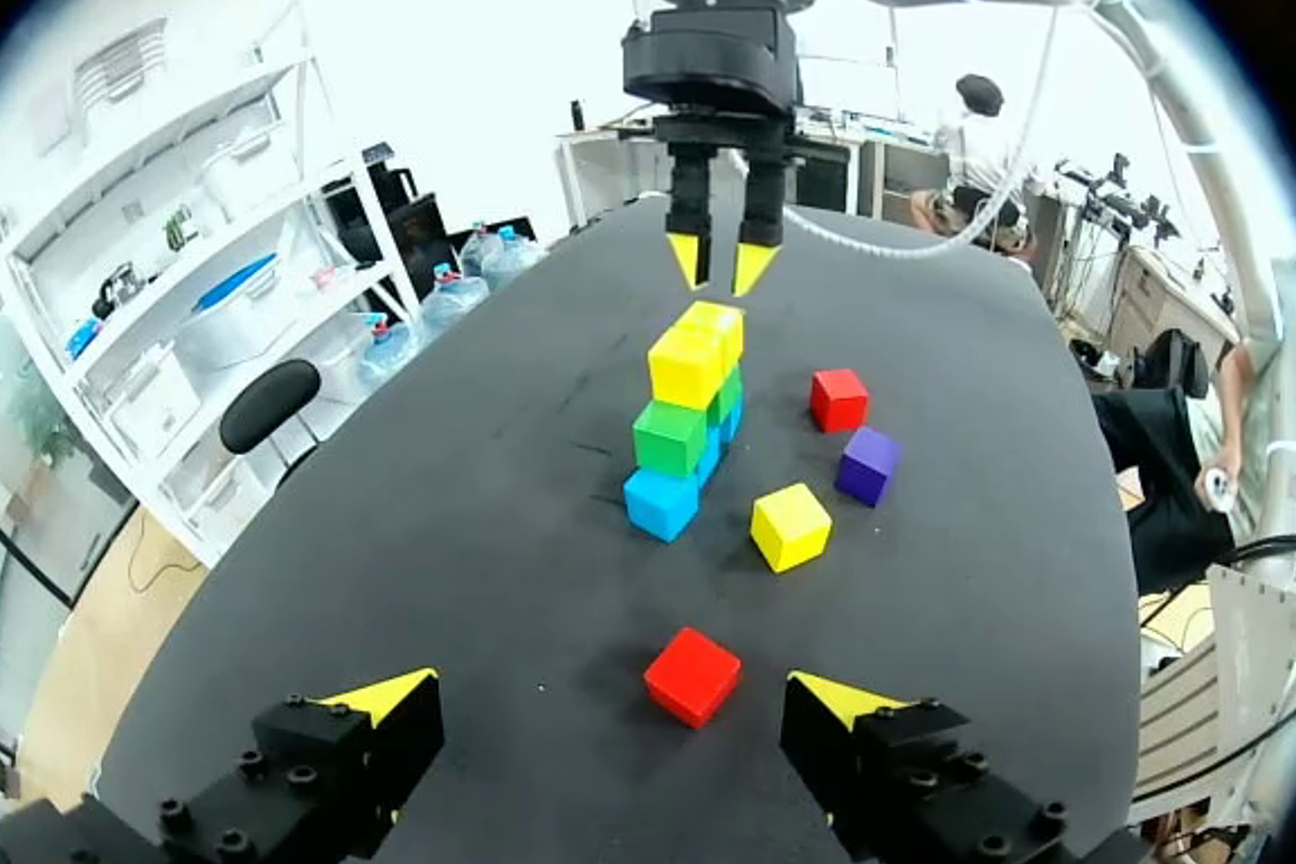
Q: After exchanging the two side halves of this picture, would the right half contain the purple cube at column 869, row 460?
a. no
b. yes
A: a.
Q: In standard pixel coordinates, does the green cube at column 669, row 433 have a larger x-coordinate than the purple cube at column 869, row 460?
a. no
b. yes
A: a.
